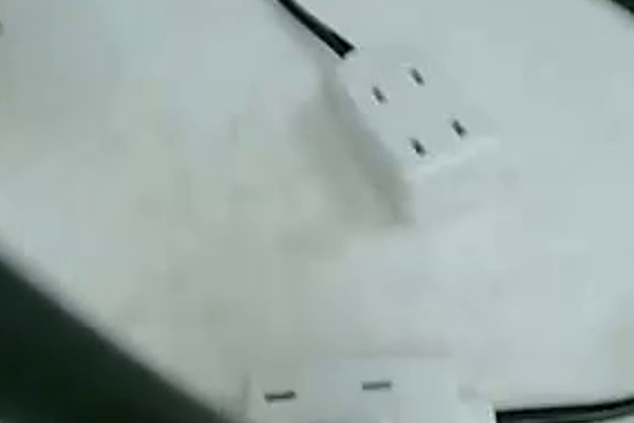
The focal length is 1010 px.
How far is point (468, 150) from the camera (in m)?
0.263
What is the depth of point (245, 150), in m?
0.301
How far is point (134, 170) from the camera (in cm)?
30.1
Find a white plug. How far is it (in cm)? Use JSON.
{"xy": [428, 139], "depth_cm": 26.4}
